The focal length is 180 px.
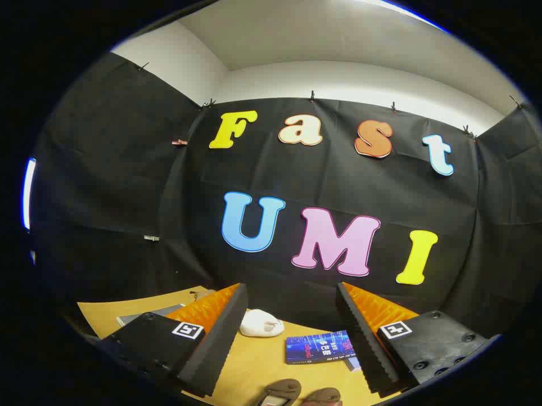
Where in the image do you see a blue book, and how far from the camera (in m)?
(319, 347), 0.410 m

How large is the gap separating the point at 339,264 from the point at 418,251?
390 mm

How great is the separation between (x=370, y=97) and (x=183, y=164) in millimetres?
1356

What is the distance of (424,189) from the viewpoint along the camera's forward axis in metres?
0.66

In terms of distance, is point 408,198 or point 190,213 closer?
point 408,198

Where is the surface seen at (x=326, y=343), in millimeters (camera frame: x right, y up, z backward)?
(166, -545, -425)

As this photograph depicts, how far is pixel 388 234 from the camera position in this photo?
2.250 ft

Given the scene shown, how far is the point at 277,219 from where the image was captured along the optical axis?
33.69 inches

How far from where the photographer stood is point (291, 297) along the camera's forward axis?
0.76 meters

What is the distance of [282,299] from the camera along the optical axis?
771 mm

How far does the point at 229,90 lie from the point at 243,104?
1.400ft

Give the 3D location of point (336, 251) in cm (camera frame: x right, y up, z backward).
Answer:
(28.0, -24.4, -74.4)

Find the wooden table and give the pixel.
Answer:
(262, 366)

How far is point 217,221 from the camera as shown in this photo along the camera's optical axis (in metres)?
0.97

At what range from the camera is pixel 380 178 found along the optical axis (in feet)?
2.43

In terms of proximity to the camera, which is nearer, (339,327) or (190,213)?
(339,327)

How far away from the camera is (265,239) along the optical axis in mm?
855

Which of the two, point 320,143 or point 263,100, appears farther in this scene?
point 263,100

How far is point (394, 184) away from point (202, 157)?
1107mm
